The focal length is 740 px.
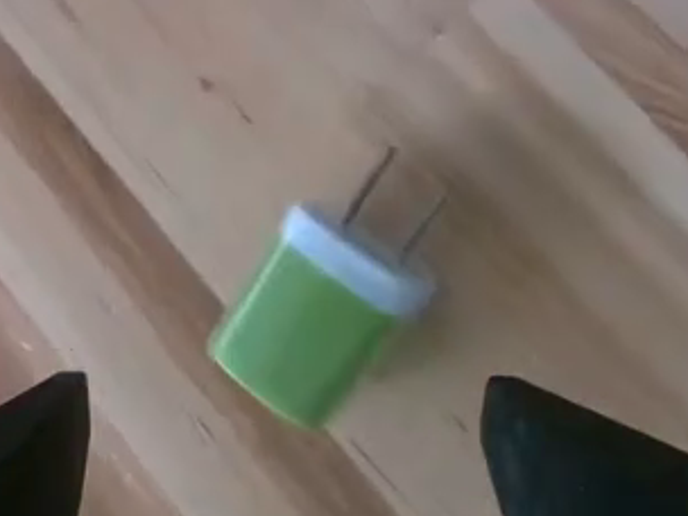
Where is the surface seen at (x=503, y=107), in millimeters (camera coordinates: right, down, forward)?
(30, -29, 149)

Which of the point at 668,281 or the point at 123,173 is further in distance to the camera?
the point at 123,173

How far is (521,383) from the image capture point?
10.5 cm

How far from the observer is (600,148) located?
0.479 feet

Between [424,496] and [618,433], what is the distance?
0.078m

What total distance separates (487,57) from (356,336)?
61 mm

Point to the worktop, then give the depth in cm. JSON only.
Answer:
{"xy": [623, 87], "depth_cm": 14.4}

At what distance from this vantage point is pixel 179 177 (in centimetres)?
16.5

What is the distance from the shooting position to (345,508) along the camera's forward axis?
16.3 centimetres

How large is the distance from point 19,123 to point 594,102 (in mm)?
129

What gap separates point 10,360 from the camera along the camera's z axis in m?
0.180

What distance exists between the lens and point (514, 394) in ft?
0.333

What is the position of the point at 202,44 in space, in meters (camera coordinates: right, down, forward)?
(-0.032, -0.047, 0.161)

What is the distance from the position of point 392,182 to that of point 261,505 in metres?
0.080

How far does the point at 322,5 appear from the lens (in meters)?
0.155

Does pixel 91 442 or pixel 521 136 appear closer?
pixel 521 136

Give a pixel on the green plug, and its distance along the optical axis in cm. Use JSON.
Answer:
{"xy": [322, 317], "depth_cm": 13.1}

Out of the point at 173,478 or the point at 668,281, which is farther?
the point at 173,478

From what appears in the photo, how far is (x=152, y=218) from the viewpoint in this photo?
0.550ft
